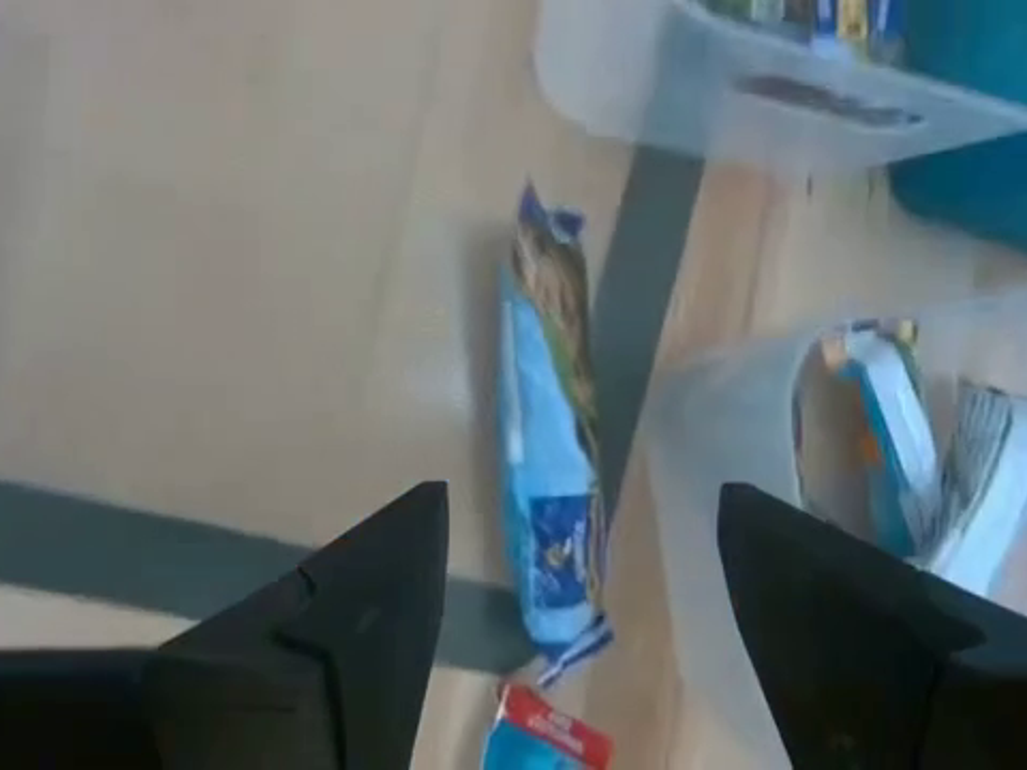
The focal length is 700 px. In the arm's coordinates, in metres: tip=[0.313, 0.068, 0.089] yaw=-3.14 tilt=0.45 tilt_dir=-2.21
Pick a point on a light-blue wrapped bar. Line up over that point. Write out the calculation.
Light-blue wrapped bar: at (550, 463)
Spot straight below the gripper: (457, 449)
Gap right in the picture ~ 0.021 m
Gap up in the picture ~ -0.003 m
Picture right, in the arm's axes = (cos(yaw), sin(yaw)) = (cos(-3.14), sin(-3.14)) = (-1.000, -0.002)
Picture up, in the arm's axes = (-sin(yaw), cos(yaw)) = (0.002, -1.000)
Move = gap right * picture right + gap up * picture up = 0.021 * (-1.000, -0.002) + (-0.003) * (0.002, -1.000) = (-0.021, 0.003) m
Goal = tip + move = (0.313, 0.068) + (-0.021, 0.003) = (0.292, 0.071) m
Distance to move = sqrt((-0.021)**2 + 0.003**2) = 0.021 m
Lined up already (within 0.02 m)? 0.021 >= 0.02, so no
